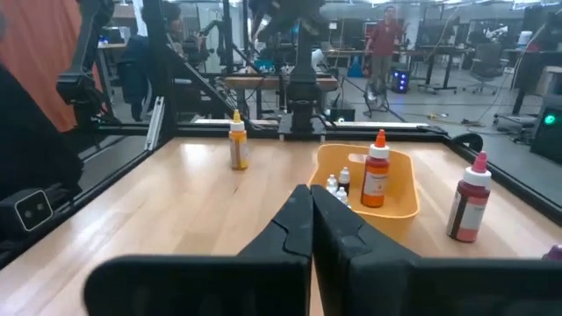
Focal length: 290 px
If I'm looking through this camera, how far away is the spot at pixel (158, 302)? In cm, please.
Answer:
3.7
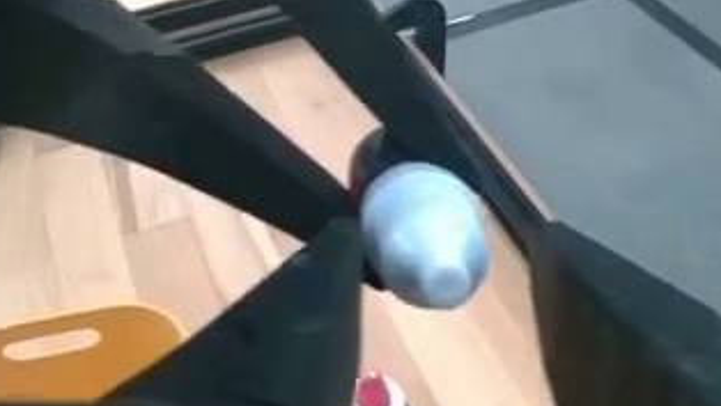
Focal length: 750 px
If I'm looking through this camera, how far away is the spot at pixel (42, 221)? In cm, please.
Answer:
53.4
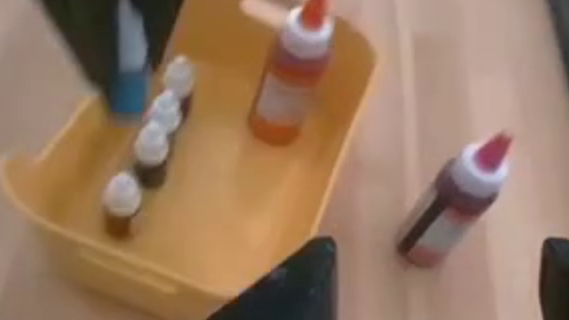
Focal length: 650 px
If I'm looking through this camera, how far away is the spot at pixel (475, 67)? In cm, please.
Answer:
53.7
